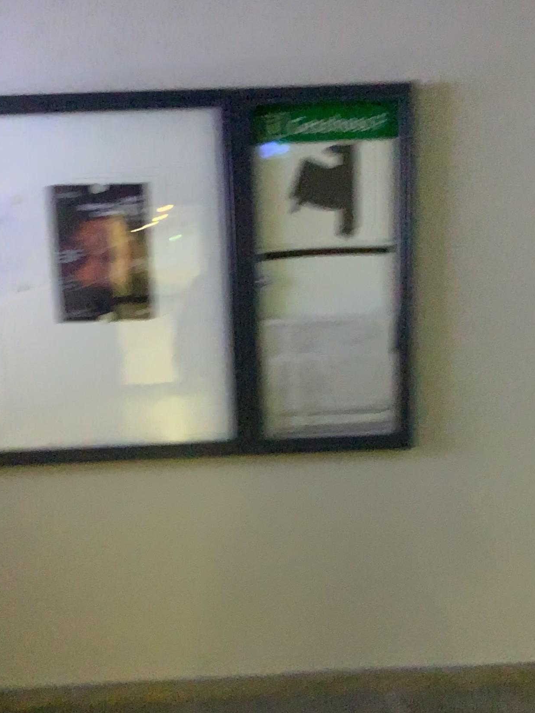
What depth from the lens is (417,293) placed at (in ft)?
7.24

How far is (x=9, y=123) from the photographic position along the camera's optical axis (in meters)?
2.12

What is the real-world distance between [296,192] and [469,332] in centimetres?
71

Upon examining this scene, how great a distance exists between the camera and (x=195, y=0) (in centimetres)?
207

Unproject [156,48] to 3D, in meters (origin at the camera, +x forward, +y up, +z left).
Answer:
(2.09, 0.92, 0.33)

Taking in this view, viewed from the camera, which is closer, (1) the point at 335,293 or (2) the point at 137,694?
(1) the point at 335,293

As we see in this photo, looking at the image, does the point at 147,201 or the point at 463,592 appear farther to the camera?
the point at 463,592

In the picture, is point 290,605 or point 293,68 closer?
point 293,68

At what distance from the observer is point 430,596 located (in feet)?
7.76

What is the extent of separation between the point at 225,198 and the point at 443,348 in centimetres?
84

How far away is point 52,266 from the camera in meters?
2.19

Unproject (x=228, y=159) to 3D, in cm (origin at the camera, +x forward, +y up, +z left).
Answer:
(213, 60, 12)

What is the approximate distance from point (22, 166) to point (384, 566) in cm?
175

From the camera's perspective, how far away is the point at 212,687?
238 centimetres

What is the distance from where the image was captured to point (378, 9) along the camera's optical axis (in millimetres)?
2077

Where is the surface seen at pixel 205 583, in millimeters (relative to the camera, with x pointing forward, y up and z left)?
(2353, -773, 211)

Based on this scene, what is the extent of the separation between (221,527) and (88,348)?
74 centimetres

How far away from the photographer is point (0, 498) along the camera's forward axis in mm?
2304

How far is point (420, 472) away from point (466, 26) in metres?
1.40

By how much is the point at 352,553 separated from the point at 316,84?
1.52 metres

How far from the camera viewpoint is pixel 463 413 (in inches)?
89.4
